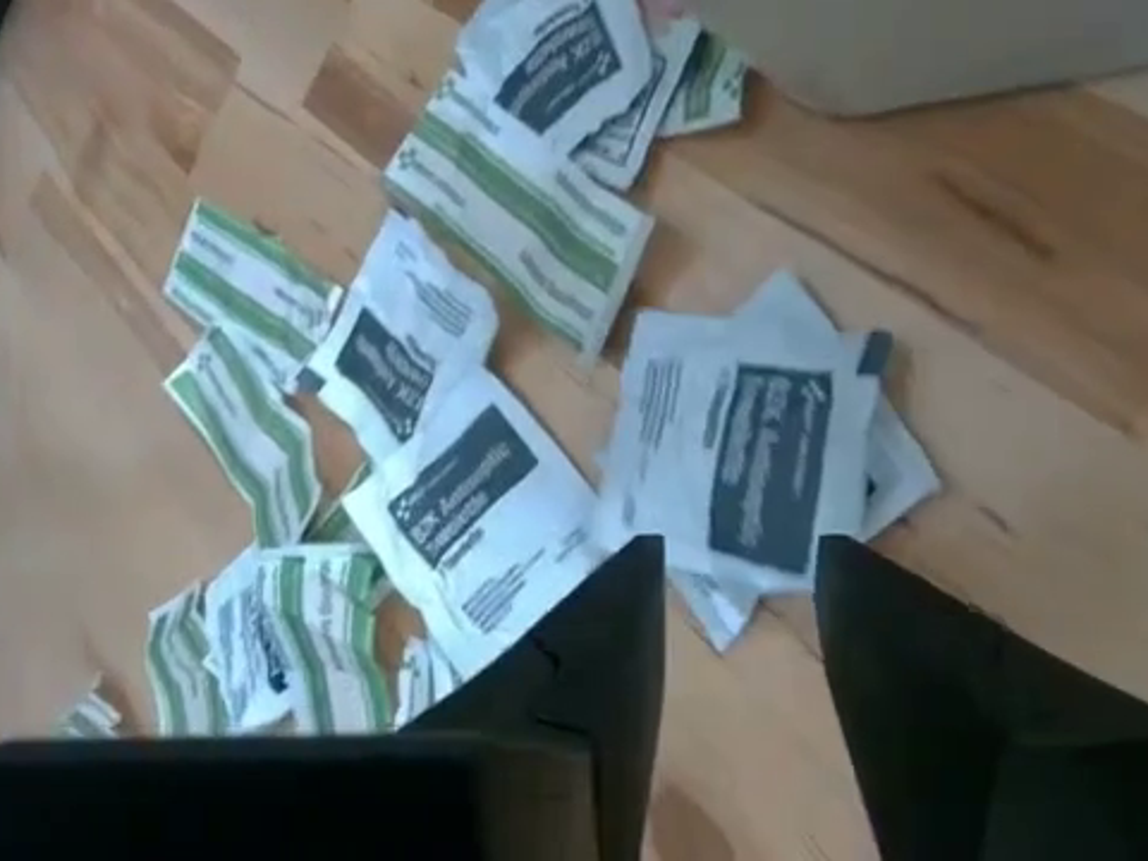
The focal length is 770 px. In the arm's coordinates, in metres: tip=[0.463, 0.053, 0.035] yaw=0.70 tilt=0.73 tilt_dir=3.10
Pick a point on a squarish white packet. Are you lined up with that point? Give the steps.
Squarish white packet: pixel (752, 460)
Where the gripper would land, going straight down: (846, 553)
Error right in the image ≈ -0.017 m
Error up in the image ≈ 0.018 m
Image right, in the arm's axes = (cos(yaw), sin(yaw)) = (cos(0.70), sin(0.70)) = (0.765, 0.644)
Image up, in the arm's axes = (-sin(yaw), cos(yaw)) = (-0.644, 0.765)
Move = error right * image right + error up * image up = -0.017 * (0.765, 0.644) + 0.018 * (-0.644, 0.765) = (-0.025, 0.003) m
Target = tip + move = (0.463, 0.053) + (-0.025, 0.003) = (0.438, 0.056) m
Length of the move = sqrt((-0.025)^2 + 0.003^2) = 0.025 m
Lined up (within 0.02 m)? 0.025 >= 0.02, so no
